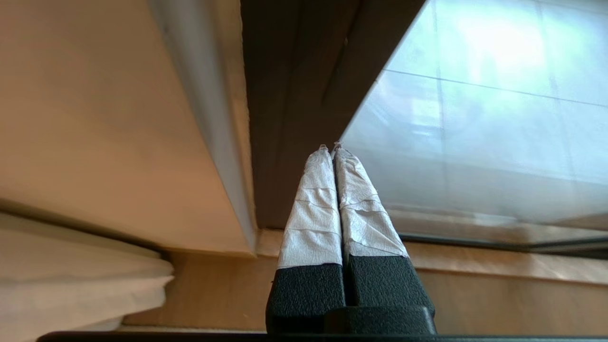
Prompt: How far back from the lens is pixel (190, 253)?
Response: 1049 millimeters.

